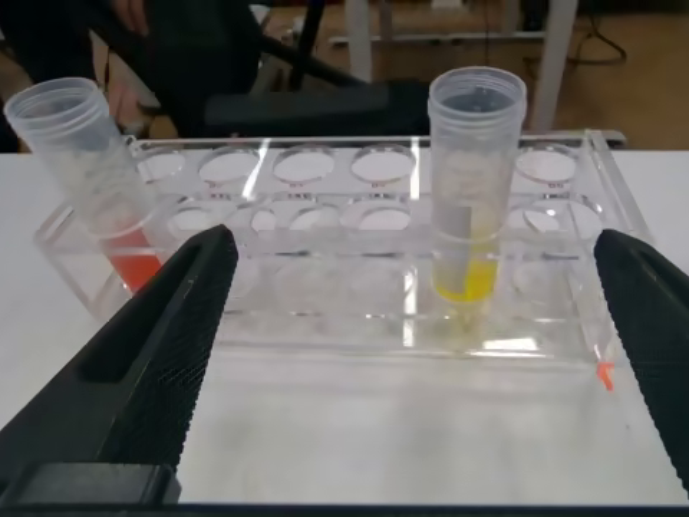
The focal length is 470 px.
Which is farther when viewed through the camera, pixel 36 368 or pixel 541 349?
pixel 36 368

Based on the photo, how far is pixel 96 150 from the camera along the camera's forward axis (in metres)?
0.175

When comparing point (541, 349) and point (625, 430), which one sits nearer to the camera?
point (625, 430)

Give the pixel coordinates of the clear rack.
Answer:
(356, 308)

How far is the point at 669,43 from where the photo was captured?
1996 mm

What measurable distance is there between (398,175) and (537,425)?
123 millimetres

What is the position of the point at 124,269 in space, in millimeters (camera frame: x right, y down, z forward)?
(-99, 5, 218)

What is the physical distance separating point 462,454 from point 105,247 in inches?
6.68

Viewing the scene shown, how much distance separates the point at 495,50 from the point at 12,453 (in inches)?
96.81

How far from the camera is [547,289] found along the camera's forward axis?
222mm

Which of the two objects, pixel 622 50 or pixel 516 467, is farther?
pixel 622 50

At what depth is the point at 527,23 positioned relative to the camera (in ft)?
7.534

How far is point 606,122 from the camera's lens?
1608 millimetres

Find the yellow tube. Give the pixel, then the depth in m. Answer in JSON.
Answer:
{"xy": [470, 214], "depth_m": 0.161}

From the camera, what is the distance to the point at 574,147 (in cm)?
20.7

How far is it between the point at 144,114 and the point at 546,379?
2.215 meters

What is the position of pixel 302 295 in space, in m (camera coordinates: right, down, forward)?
(-0.021, 0.019, 0.244)

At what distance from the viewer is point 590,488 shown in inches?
6.49

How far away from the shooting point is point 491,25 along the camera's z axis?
7.888 ft
